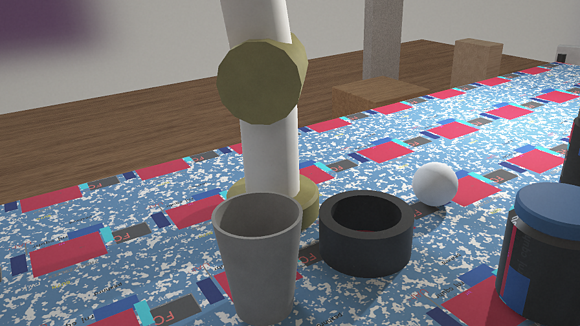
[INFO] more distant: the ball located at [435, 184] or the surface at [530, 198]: the ball located at [435, 184]
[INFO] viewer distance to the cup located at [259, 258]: 378 mm
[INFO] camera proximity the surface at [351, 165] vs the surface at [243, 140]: the surface at [243, 140]
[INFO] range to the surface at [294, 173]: 554 mm
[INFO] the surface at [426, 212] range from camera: 588 mm
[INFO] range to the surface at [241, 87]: 481 mm
